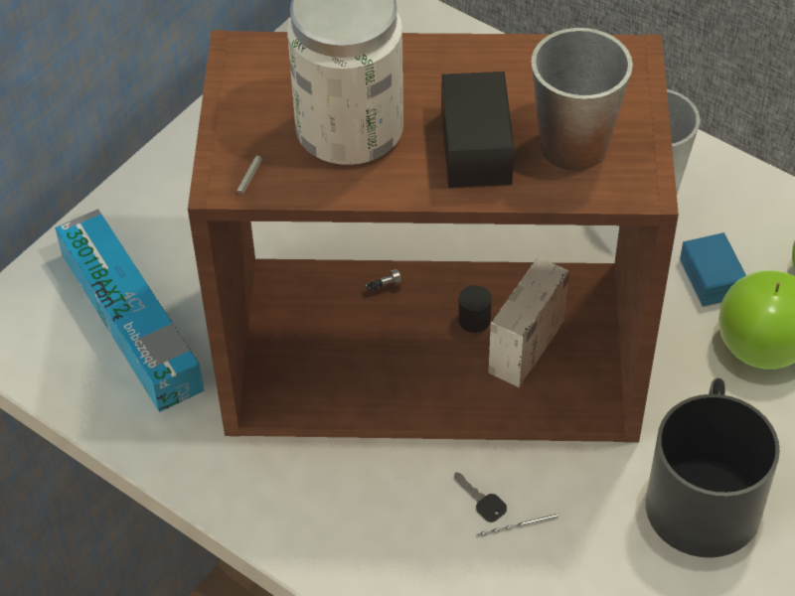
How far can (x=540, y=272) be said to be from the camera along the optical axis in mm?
1419

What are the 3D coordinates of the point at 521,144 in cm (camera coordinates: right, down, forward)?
(8.7, -10.9, 123.5)

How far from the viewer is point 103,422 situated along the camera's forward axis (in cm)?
143.3

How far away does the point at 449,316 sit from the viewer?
1480 millimetres

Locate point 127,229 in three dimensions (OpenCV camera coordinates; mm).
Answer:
(-241, -61, 1561)

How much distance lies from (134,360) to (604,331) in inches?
15.43

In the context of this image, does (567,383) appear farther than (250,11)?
No

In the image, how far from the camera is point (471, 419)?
141.5 cm

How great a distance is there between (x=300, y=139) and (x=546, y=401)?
336 mm

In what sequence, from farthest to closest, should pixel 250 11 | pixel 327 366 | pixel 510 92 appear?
pixel 250 11, pixel 327 366, pixel 510 92

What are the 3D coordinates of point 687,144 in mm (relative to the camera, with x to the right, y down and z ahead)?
(244, -129, 1474)

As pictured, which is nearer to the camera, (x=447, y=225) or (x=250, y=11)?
(x=447, y=225)

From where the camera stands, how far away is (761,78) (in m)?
1.757

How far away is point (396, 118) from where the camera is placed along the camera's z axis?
1209 millimetres

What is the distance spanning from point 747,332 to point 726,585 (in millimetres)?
209

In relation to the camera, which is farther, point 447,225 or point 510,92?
point 447,225

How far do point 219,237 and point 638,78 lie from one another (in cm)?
32.7

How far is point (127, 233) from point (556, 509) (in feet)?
1.526

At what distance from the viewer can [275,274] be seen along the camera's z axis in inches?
59.48

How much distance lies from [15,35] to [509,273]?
46.0 centimetres

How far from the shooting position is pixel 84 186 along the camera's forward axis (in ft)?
5.342

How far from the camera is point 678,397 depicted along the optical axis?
4.725 ft

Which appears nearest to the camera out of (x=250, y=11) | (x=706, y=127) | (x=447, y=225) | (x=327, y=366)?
(x=327, y=366)
